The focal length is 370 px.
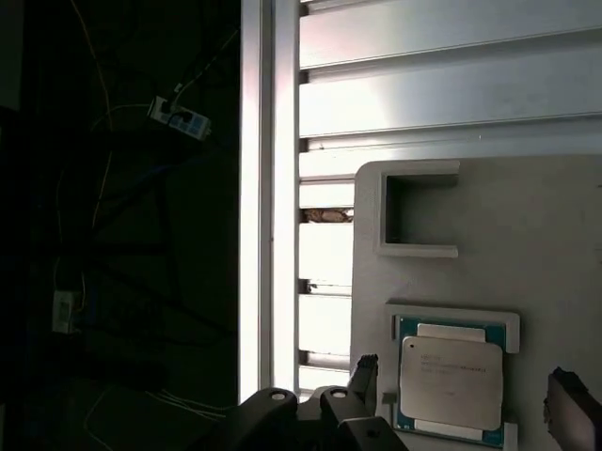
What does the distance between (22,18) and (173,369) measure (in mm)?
1336

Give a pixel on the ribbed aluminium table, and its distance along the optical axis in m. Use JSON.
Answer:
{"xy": [423, 104], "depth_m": 0.184}

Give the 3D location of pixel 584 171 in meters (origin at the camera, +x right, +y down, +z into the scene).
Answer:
(0.117, -0.025, 0.151)

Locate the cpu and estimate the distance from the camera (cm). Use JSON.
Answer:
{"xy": [451, 383], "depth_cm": 16.5}

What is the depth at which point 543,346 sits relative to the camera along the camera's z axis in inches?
6.01

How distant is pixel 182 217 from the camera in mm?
1165

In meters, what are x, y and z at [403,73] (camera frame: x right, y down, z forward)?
(0.053, -0.081, 0.188)

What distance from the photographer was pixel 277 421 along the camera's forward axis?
111mm

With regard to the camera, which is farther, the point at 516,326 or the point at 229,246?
the point at 229,246

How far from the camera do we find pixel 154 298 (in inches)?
47.40

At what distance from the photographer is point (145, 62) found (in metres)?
1.256

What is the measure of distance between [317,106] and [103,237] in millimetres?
1318

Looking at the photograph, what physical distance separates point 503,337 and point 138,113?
4.429 ft

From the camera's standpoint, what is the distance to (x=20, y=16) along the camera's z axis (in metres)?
1.303

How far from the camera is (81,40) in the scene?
1.398 metres

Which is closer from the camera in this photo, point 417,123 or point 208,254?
point 417,123

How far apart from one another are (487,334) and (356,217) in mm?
80

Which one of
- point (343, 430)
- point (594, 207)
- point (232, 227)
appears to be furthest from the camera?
point (232, 227)

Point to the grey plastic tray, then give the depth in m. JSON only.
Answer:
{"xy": [555, 244], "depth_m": 0.153}

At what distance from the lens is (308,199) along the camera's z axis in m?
0.204
